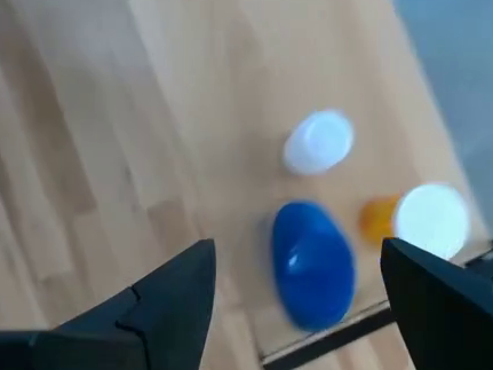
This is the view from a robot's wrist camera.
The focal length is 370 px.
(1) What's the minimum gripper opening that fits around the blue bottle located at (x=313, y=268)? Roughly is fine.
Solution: 40 millimeters
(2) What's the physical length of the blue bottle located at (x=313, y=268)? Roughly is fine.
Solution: 66 millimeters
